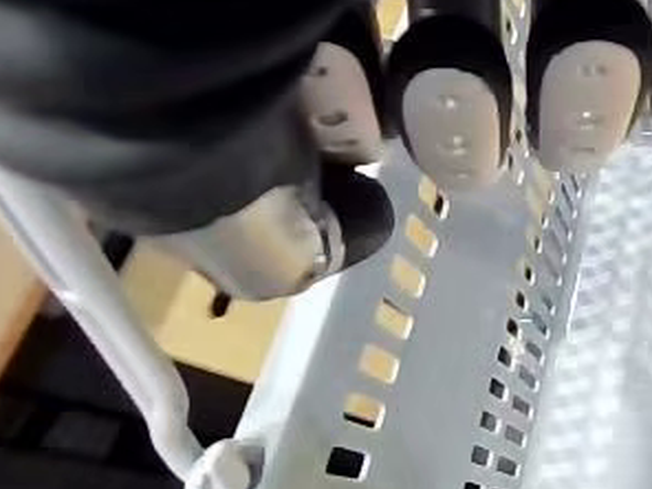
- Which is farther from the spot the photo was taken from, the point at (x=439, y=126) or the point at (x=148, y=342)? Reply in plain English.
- Of the point at (x=439, y=126) and the point at (x=148, y=342), the one with the larger depth is the point at (x=148, y=342).
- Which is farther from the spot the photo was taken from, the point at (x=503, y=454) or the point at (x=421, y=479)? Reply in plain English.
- Of the point at (x=503, y=454) and the point at (x=421, y=479), the one with the larger depth is the point at (x=503, y=454).
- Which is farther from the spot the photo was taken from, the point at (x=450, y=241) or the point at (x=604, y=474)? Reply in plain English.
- Of the point at (x=450, y=241) and the point at (x=604, y=474), the one with the larger depth is the point at (x=604, y=474).
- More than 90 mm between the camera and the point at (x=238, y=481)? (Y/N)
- Y
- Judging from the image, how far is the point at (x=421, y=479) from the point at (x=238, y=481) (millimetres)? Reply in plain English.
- Measured in 3D, the distance from the point at (x=421, y=479) to the point at (x=238, y=481) is 83 mm.
